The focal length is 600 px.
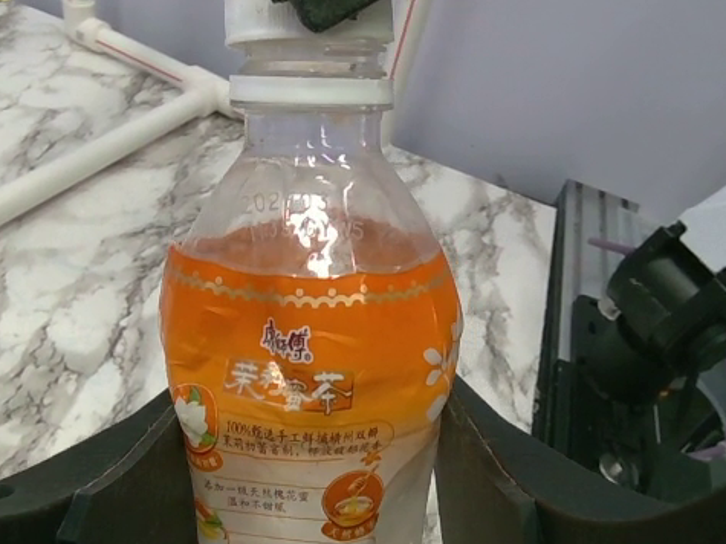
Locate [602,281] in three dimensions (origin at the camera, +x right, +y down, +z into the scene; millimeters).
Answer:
(242, 10, 608)

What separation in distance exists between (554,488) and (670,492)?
0.441 m

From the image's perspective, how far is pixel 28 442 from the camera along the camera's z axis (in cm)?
35.1

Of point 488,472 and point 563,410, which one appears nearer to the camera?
point 488,472

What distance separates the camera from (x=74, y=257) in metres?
0.466

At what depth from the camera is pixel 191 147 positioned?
60.9 centimetres

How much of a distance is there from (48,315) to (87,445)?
0.373 metres

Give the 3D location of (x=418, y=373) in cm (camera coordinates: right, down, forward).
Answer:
(1.0, 1.9, 11.0)

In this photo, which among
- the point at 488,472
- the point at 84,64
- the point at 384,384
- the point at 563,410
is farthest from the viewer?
the point at 84,64

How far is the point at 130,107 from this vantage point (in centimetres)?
63.5

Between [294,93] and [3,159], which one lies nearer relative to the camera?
[294,93]

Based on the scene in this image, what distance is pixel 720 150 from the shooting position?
2.180 ft

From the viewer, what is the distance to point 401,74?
0.537 m

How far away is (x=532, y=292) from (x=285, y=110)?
499 mm

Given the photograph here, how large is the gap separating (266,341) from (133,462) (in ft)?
0.094

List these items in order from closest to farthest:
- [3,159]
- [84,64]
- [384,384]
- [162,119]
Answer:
[384,384], [3,159], [162,119], [84,64]

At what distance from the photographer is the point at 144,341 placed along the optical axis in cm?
42.6

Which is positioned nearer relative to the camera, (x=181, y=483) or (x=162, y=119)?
(x=181, y=483)

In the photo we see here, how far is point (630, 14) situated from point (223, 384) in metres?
0.641

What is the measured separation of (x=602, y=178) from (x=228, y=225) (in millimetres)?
689

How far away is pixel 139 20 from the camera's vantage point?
2.465ft

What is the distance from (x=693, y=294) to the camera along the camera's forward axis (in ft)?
1.291

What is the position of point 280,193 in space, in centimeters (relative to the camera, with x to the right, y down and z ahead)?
(-1.5, -1.5, 11.2)
